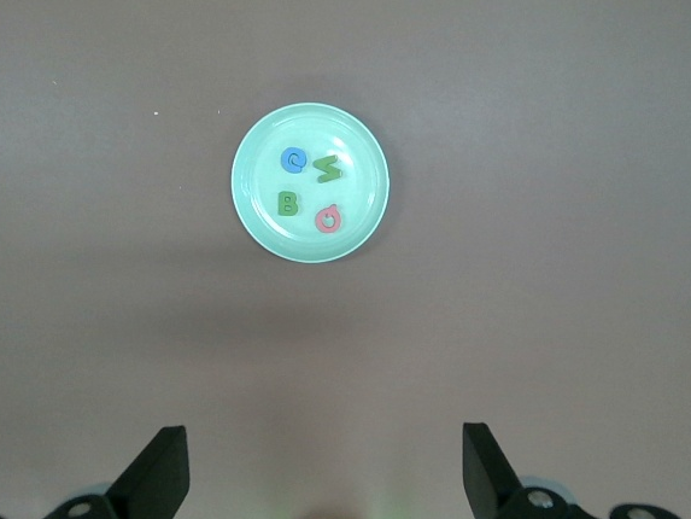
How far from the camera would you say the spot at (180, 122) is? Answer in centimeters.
Looks like 60.4 cm.

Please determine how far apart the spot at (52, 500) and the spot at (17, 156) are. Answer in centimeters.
Somewhere around 51.5 cm.

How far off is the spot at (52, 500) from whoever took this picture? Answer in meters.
Maybe 0.717 m.

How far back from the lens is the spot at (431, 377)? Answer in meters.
Looks like 0.649 m.

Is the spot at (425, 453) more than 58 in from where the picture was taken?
No.

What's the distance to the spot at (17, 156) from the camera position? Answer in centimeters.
The depth is 62.2 cm.

